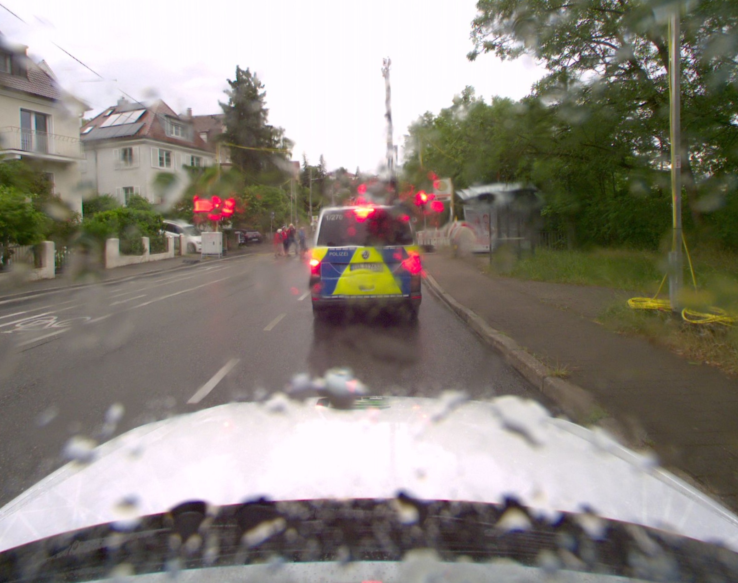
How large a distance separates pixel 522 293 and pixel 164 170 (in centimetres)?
3328

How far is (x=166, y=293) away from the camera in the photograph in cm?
1056

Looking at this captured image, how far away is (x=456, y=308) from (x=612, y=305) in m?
2.71

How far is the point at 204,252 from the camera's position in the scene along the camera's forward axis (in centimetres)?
2246

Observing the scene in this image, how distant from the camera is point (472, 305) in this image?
8.19 metres

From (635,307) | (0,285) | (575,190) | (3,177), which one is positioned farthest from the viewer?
(575,190)

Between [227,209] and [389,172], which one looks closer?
[227,209]

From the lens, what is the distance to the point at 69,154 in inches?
876

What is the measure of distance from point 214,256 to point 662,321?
69.9 ft

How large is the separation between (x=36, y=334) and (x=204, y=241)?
1662 centimetres

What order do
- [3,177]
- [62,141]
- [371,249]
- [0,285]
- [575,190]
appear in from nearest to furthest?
[371,249], [0,285], [3,177], [575,190], [62,141]

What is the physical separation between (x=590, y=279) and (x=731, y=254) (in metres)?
4.77

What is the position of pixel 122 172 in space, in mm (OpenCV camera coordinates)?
(-19508, -9207, 33153)

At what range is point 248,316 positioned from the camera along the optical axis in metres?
7.96

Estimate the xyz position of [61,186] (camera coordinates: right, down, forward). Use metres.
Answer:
(-16.24, -5.45, 22.11)

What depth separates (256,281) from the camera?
1338 centimetres

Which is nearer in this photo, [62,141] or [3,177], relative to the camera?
[3,177]

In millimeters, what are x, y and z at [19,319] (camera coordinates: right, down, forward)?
(-6047, 461, 7534)

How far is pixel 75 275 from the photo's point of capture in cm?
1488

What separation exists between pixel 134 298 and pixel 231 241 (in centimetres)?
2104

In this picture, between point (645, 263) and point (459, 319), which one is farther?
point (645, 263)

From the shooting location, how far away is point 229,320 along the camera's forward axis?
7.66 m

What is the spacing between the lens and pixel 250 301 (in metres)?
9.55
